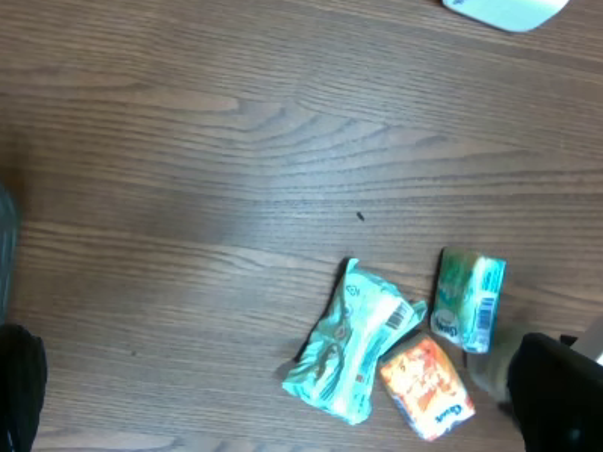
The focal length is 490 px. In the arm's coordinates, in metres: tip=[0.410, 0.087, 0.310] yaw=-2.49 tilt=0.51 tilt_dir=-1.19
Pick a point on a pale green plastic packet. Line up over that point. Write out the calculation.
Pale green plastic packet: at (369, 318)
Where the gripper would land: (213, 232)
Gap right in the picture ~ 0.125 m
Gap up in the picture ~ -0.067 m
Picture right, in the arm's axes = (cos(yaw), sin(yaw)) = (cos(-2.49), sin(-2.49)) = (-0.795, -0.606)
Picture up, in the arm's axes = (-sin(yaw), cos(yaw)) = (0.606, -0.795)
Move = gap right * picture right + gap up * picture up = 0.125 * (-0.795, -0.606) + (-0.067) * (0.606, -0.795) = (-0.140, -0.022) m
Goal = tip + move = (0.410, 0.087) + (-0.140, -0.022) = (0.270, 0.065) m
Length of the move = sqrt((-0.140)**2 + (-0.022)**2) = 0.142 m
Already lined up (within 0.02 m)? 0.142 >= 0.02, so no
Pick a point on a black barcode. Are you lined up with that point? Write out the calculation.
Black barcode: at (487, 306)
Where the gripper would land: (213, 232)
Gap right in the picture ~ 0.214 m
Gap up in the picture ~ -0.055 m
Picture right, in the arm's axes = (cos(yaw), sin(yaw)) = (cos(-2.49), sin(-2.49)) = (-0.795, -0.606)
Picture up, in the arm's axes = (-sin(yaw), cos(yaw)) = (0.606, -0.795)
Move = gap right * picture right + gap up * picture up = 0.214 * (-0.795, -0.606) + (-0.055) * (0.606, -0.795) = (-0.203, -0.086) m
Goal = tip + move = (0.410, 0.087) + (-0.203, -0.086) = (0.207, 0.001) m
Length of the move = sqrt((-0.203)**2 + (-0.086)**2) = 0.220 m
Lined up (within 0.02 m)? 0.220 >= 0.02, so no
